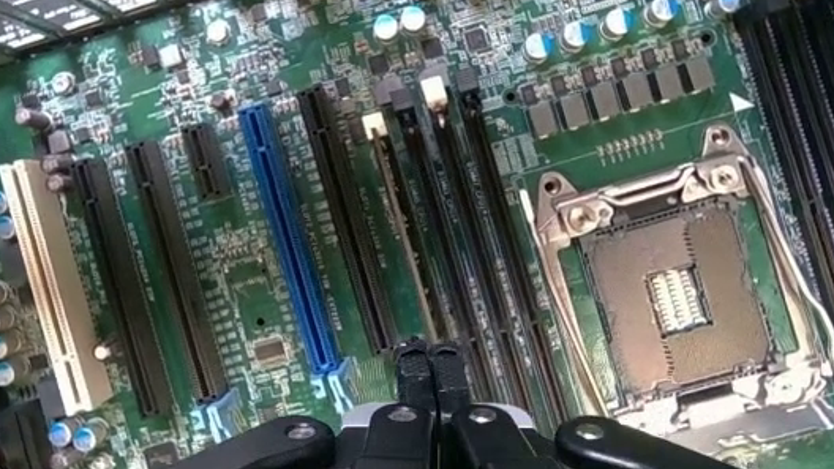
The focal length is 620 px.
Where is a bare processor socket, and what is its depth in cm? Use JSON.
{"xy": [673, 297], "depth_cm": 20.2}
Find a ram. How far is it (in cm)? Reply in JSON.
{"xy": [405, 234], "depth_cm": 20.6}
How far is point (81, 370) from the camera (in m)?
0.202
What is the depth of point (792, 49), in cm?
19.5
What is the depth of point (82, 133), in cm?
21.6
